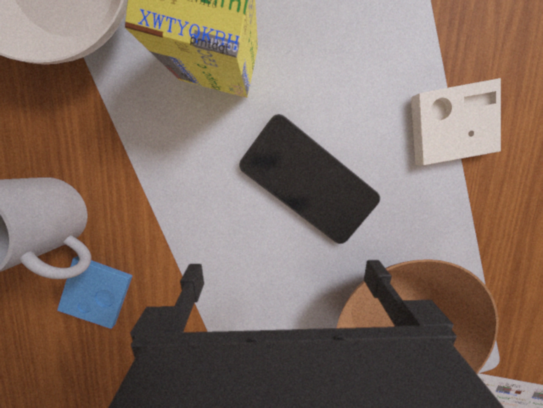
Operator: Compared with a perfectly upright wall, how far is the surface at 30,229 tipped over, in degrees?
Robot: 0
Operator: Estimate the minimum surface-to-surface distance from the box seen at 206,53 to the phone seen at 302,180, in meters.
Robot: 0.033
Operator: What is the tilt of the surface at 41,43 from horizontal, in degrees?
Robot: 34
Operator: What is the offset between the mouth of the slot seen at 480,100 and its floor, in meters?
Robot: 0.006
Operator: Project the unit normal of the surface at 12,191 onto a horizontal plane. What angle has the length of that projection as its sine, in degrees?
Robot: 89
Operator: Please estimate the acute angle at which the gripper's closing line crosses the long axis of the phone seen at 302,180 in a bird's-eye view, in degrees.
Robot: 38
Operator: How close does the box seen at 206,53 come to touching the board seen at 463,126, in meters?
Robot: 0.173
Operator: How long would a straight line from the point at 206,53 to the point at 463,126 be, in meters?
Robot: 0.266
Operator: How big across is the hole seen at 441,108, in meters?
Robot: 0.023
